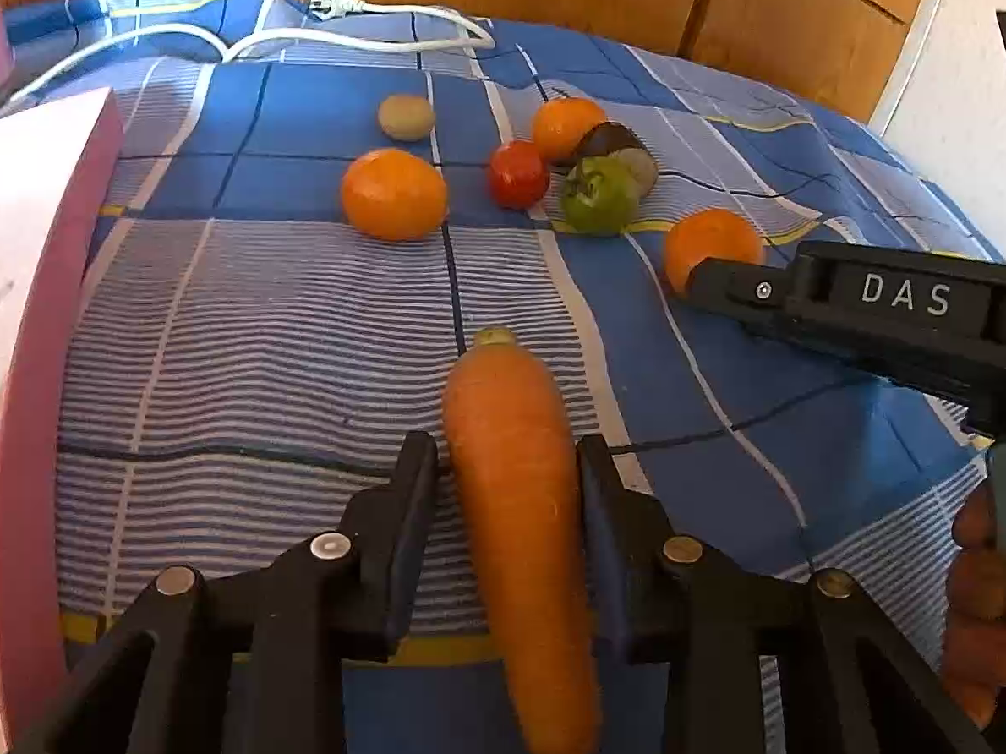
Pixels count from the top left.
### open gripper how much for the red tomato at pixel column 519, row 174?
A. 5 cm
B. 3 cm
B

### Say the depth of the long orange carrot.
A. 10 cm
B. 5 cm
A

### Please identify which of the red tomato at pixel column 519, row 174 and the blue checked cloth is nearest the camera.
A. the blue checked cloth
B. the red tomato
A

### Which is nearer in depth, the green tomato at pixel column 598, row 195 or the small kiwi?
A. the small kiwi
B. the green tomato
B

### Report the point-to-point distance between the halved dark avocado at pixel column 619, row 151 and the small kiwi at pixel column 407, row 117.
A. 10 cm
B. 7 cm
C. 15 cm
A

